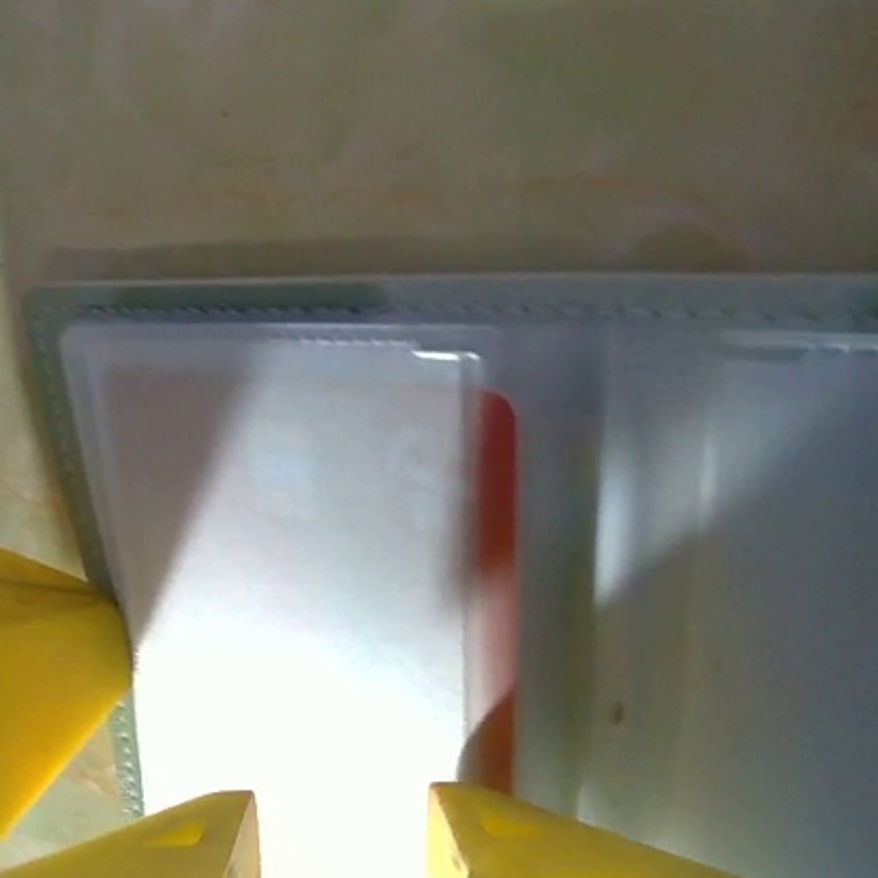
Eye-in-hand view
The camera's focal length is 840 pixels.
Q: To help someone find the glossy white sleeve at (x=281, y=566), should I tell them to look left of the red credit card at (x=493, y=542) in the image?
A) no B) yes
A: B
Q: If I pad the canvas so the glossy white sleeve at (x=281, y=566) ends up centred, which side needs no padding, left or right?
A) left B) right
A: B
